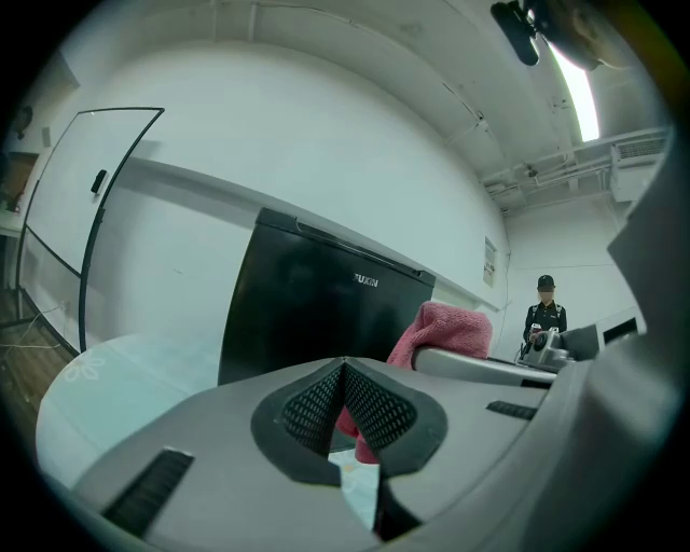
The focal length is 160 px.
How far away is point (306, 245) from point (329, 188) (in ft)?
2.21

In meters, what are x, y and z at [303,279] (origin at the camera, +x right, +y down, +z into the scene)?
(-0.064, 0.006, 0.249)

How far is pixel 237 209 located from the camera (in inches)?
28.71

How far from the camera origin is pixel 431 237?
3.615ft

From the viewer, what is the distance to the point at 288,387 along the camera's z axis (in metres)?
0.07

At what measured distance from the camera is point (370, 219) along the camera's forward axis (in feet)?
2.89

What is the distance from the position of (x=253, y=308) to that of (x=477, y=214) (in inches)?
86.80

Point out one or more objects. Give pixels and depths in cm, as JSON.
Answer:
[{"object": "cloth", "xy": [446, 330], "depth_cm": 9.9}]

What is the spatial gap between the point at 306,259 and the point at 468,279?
1.67m

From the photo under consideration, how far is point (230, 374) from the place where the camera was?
0.694 feet

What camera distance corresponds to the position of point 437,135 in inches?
48.77

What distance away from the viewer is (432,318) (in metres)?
0.10

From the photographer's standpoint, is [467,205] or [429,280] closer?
[429,280]

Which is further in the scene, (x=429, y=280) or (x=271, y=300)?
(x=429, y=280)

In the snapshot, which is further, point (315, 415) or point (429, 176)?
point (429, 176)

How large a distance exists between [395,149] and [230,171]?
107.0cm

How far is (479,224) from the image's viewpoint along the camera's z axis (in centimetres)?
149.3

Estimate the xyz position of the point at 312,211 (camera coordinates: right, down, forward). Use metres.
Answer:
(-0.158, -0.312, 0.750)
